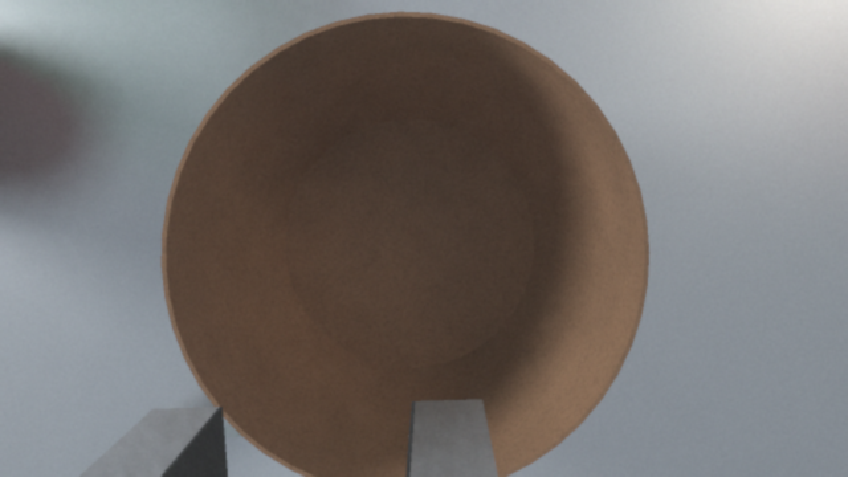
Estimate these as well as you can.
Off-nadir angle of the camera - 2 degrees
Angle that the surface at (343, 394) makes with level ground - 71 degrees
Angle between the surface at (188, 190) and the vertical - 1 degree
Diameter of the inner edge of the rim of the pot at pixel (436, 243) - 0.15 m
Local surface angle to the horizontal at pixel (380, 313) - 0 degrees
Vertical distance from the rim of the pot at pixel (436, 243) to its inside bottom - 0.08 m
